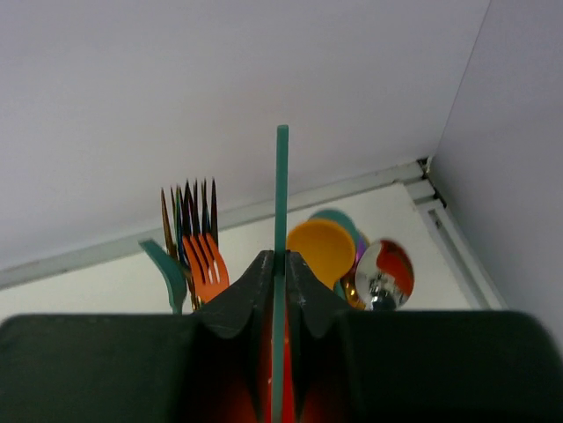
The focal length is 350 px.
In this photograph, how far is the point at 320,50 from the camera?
0.276m

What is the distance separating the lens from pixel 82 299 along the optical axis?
1.185 ft

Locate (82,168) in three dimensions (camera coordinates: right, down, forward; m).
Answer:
(-0.180, -0.038, 0.315)

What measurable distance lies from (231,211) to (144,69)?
19.3 cm

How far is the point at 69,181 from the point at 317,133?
24.3cm

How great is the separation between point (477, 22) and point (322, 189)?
0.216m

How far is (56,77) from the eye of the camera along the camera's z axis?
0.805 feet

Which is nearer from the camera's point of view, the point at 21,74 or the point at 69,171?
the point at 21,74

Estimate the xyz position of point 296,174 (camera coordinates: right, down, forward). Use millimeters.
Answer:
(20, -40, 391)

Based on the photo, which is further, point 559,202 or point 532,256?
point 532,256

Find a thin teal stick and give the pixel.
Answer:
(281, 181)

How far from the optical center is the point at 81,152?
0.990 ft

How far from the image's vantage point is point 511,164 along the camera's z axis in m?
0.295

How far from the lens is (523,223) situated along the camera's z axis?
0.298 metres

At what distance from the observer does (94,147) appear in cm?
30.0

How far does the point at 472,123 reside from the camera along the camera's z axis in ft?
1.091

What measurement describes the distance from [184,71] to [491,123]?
26.8 cm

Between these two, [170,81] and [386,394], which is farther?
[170,81]
